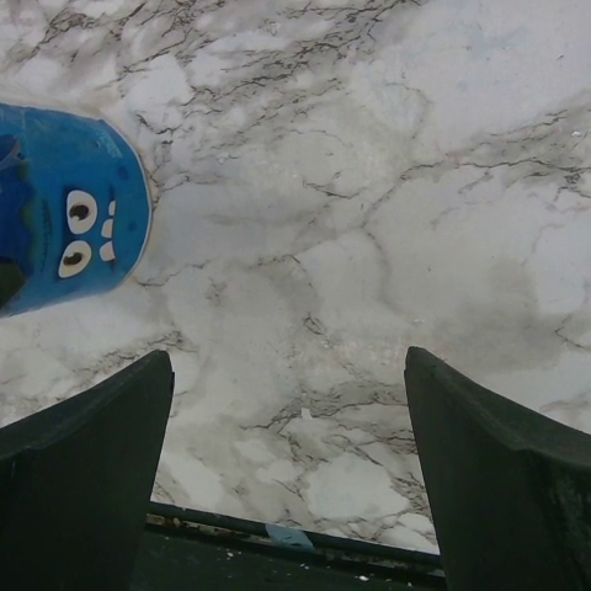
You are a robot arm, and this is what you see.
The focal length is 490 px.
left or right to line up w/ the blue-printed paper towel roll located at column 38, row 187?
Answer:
Confirmed: left.
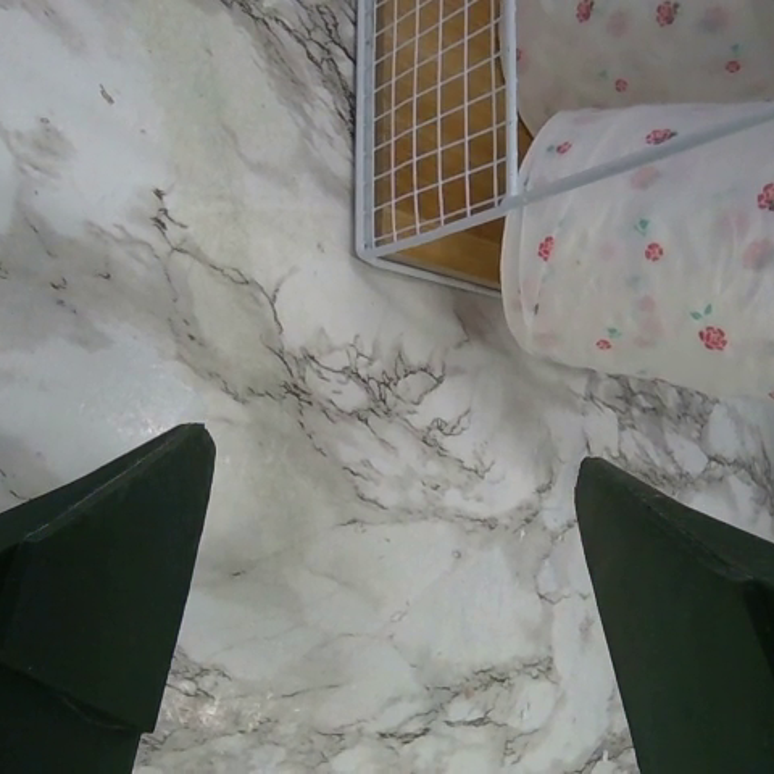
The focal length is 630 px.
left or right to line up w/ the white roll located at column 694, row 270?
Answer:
Confirmed: right.
